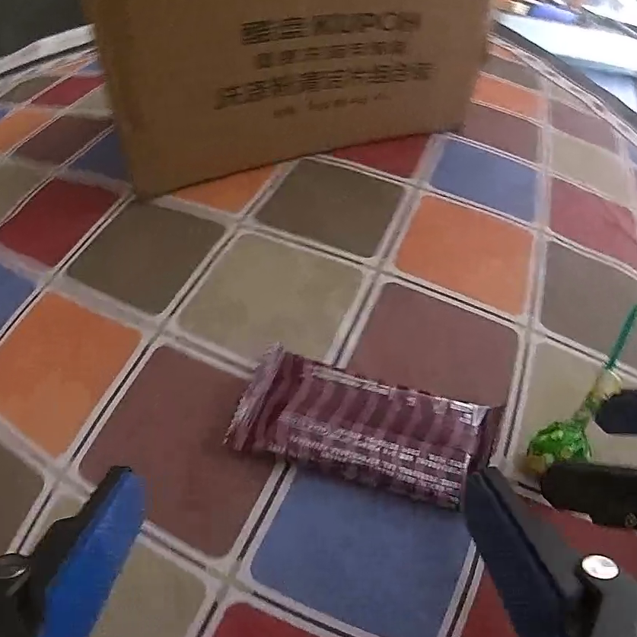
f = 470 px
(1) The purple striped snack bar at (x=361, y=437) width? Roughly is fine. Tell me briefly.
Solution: Probably around 37 mm.
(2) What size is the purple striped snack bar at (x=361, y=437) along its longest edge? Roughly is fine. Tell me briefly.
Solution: Probably 89 mm.
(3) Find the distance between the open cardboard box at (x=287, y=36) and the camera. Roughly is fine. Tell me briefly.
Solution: Its depth is about 193 mm.
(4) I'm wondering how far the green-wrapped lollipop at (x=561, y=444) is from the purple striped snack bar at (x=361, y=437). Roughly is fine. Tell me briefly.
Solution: About 72 mm apart.
